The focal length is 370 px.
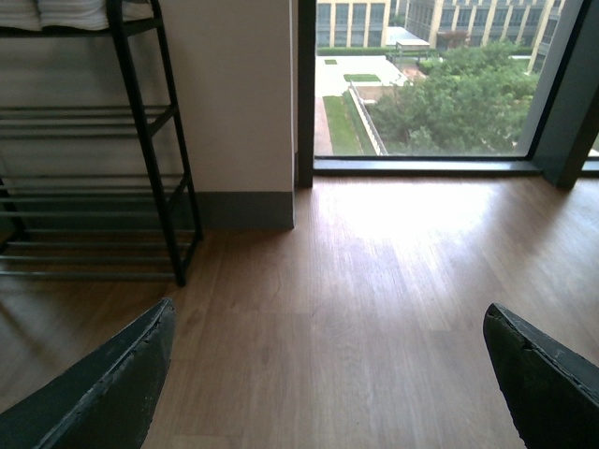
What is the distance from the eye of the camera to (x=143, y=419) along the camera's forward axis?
3.29 inches

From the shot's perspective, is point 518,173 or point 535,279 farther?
point 518,173

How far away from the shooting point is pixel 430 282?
86.5cm

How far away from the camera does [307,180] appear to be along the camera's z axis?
133.2 cm

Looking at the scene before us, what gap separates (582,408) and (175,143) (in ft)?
3.275

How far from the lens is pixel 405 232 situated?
3.420 ft

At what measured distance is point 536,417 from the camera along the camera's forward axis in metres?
0.080

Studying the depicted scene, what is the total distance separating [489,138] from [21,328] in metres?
1.618

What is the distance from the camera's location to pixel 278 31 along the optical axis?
81.1cm

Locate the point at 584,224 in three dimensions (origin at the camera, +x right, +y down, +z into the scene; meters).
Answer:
(0.853, -0.014, 1.106)

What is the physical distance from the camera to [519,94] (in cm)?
140.2

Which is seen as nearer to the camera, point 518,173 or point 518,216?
point 518,216

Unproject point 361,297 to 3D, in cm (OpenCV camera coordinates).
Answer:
(13.6, 15.2, 82.0)

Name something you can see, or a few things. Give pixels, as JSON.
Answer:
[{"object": "window", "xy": [430, 84]}]

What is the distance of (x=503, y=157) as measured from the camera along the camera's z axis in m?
1.518

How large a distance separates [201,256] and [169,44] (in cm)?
48.9

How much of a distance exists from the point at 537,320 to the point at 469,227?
356mm

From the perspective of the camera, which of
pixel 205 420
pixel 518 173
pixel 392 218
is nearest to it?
pixel 205 420
